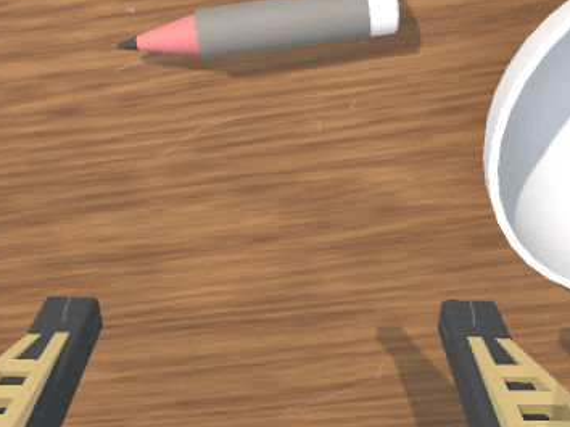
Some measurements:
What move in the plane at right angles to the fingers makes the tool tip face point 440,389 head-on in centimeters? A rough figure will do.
Right: 9 centimetres, then down: 17 centimetres.

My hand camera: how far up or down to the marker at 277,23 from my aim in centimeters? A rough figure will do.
Up: 3 centimetres.

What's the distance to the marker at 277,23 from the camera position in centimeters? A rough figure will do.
20 centimetres.

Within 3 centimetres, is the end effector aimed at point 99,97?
No.

